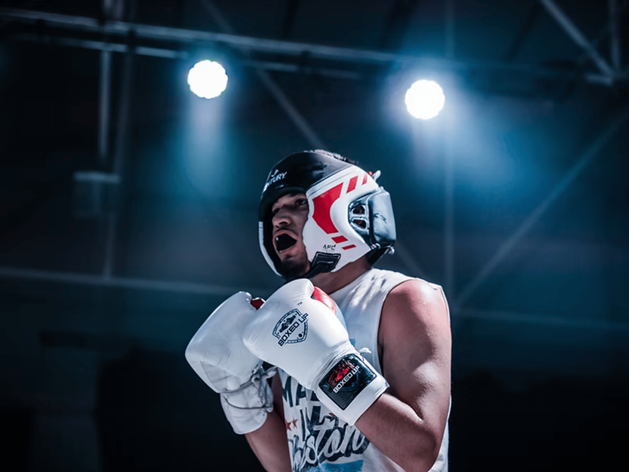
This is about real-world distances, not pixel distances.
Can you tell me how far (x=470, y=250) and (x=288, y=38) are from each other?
2.56 m

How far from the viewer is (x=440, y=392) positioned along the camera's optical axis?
5.10ft

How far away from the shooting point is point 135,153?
19.6 feet

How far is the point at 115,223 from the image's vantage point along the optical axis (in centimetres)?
531

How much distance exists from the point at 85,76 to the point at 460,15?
346 centimetres

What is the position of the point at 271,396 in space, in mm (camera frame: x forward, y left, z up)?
(2016, 135, -502)

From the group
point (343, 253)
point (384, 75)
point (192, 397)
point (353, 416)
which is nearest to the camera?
point (353, 416)

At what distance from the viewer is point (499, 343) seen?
18.3 ft

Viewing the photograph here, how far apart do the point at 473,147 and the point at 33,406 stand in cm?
438

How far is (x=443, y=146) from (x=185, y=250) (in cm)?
250

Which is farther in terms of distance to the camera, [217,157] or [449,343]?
[217,157]

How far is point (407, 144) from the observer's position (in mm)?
5985

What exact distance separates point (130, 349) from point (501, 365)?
3.17 meters

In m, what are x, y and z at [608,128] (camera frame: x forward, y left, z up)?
(4.88, -2.22, 0.81)

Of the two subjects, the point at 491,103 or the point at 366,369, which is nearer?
the point at 366,369

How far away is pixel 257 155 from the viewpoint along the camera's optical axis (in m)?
6.02

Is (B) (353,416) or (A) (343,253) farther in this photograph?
(A) (343,253)

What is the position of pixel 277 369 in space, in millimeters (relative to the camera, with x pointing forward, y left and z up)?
(1975, 115, -408)

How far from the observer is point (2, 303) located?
545 centimetres

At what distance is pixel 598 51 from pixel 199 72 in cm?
361

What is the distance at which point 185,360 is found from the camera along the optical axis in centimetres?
544

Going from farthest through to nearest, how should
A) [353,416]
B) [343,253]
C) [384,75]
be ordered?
[384,75], [343,253], [353,416]

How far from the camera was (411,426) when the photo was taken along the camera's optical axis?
1.48 m
